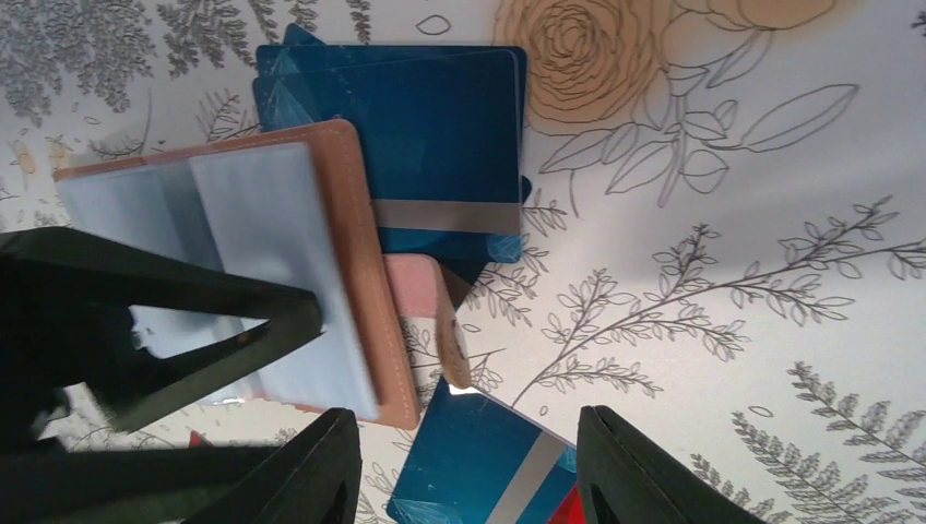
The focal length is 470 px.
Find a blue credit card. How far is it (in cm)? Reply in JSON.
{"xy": [432, 108], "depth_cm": 12.4}
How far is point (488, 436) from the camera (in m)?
0.157
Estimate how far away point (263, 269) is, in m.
0.158
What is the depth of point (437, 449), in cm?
16.9
